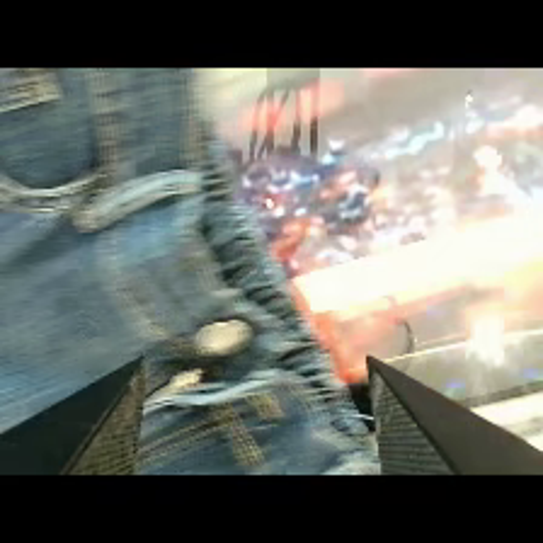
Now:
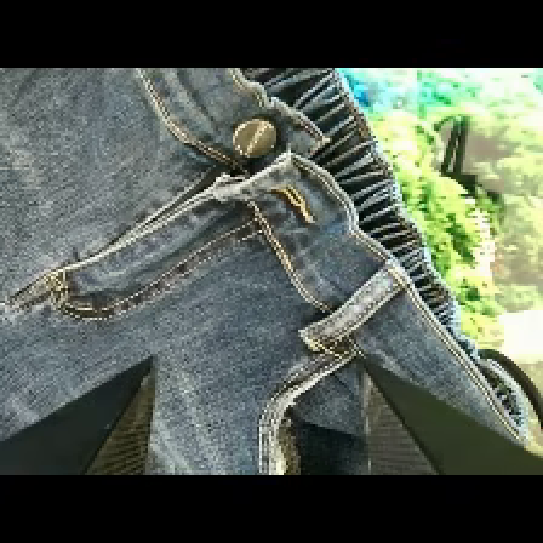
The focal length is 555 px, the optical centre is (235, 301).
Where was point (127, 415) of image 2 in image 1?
on the gripper
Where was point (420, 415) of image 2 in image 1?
on the gripper
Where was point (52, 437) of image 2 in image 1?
on the gripper
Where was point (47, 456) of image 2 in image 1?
on the gripper
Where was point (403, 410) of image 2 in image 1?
on the gripper
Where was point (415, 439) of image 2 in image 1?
on the gripper
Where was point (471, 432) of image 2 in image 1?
on the gripper
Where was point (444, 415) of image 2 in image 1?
on the gripper
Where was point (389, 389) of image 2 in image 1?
on the gripper
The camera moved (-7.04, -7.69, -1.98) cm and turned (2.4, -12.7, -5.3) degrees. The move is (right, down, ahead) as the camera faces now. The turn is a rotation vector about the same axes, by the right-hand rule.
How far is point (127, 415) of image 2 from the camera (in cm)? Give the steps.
Match in image 1: it moves with the camera, so can't triangulate
Estimated depth ≈ 13.5 cm
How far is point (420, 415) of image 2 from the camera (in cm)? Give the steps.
Match in image 1: it moves with the camera, so can't triangulate
Estimated depth ≈ 12.6 cm
